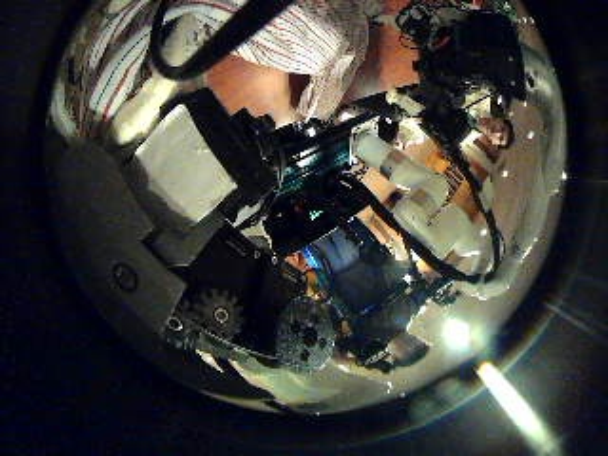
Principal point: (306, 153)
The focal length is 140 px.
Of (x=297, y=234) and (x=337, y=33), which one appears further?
(x=297, y=234)

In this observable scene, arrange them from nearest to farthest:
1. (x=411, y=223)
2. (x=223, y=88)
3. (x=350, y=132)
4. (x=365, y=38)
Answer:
(x=223, y=88)
(x=365, y=38)
(x=411, y=223)
(x=350, y=132)

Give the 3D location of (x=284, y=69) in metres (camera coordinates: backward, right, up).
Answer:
(-0.192, -0.033, 0.125)

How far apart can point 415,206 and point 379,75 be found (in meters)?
0.33

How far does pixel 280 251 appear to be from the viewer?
0.38 m

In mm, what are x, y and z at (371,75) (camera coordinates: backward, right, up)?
(-281, 147, 178)

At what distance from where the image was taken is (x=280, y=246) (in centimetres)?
39.9

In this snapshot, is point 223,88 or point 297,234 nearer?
point 223,88

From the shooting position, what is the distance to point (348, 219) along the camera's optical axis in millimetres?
379

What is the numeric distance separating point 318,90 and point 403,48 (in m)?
0.29

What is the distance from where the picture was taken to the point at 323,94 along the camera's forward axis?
256 mm

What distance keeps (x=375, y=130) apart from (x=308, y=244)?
0.43 m

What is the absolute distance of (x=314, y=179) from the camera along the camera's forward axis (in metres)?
0.49

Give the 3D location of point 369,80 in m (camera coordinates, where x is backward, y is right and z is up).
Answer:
(-0.289, 0.144, 0.167)

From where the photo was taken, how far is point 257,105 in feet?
0.70

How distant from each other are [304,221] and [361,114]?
0.42m

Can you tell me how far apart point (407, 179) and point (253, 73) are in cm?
42.3

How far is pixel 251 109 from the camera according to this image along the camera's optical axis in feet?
0.70

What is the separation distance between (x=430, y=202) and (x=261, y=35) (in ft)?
1.50

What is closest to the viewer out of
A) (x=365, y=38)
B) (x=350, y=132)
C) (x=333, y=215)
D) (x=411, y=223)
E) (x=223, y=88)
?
(x=223, y=88)

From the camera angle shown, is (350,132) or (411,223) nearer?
(411,223)

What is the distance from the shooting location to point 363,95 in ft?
1.01

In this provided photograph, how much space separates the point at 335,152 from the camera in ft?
1.51
